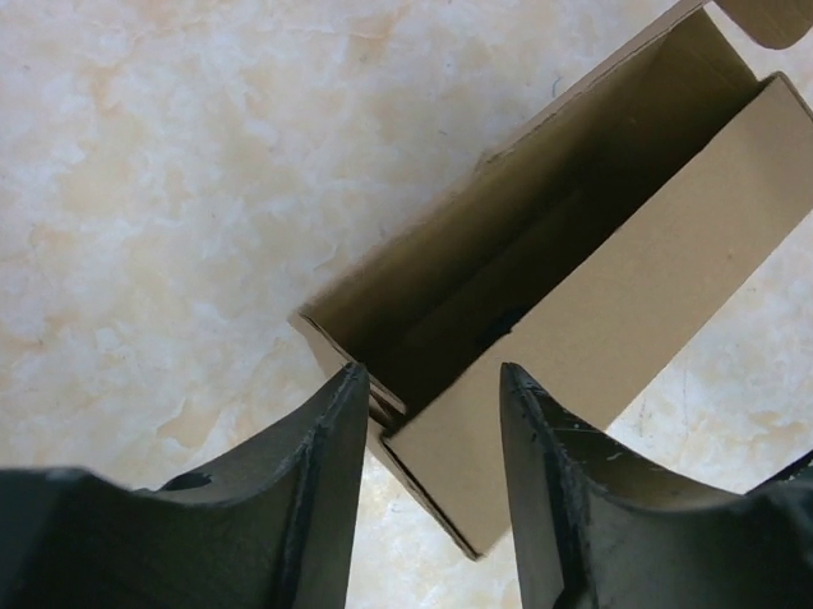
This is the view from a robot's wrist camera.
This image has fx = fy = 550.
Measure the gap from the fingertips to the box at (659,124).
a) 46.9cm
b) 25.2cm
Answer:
b
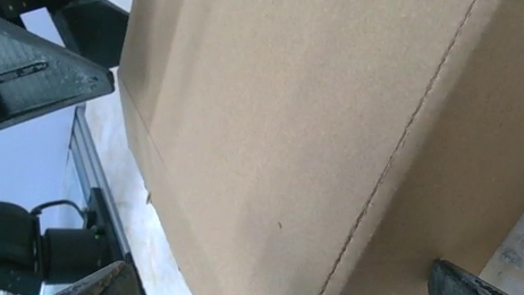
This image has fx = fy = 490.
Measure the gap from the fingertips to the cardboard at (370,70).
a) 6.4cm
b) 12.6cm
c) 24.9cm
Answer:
a
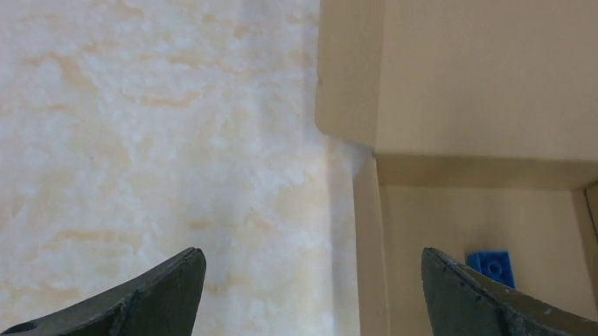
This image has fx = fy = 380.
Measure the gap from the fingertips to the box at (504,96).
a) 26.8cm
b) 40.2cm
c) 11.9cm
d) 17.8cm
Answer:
a
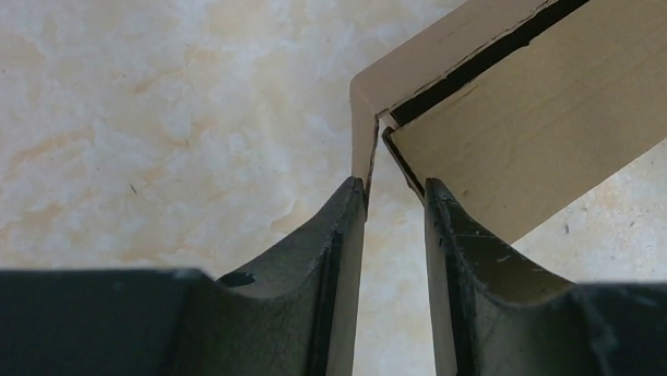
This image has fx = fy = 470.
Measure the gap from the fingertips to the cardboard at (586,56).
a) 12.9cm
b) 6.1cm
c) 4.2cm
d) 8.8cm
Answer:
d
